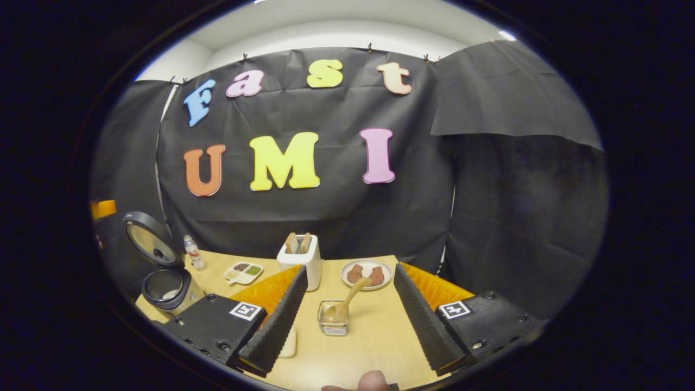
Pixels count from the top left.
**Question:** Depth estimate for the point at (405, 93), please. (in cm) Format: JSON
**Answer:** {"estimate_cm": 84.0}

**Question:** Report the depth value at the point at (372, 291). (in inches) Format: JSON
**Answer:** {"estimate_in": 21.1}

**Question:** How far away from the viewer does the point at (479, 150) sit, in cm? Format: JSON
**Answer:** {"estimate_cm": 66.0}

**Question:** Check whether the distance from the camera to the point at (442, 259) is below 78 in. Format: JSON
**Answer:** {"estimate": true}

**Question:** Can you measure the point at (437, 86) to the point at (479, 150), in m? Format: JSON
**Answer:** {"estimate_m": 0.613}

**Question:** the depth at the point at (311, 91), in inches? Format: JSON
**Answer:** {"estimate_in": 30.7}

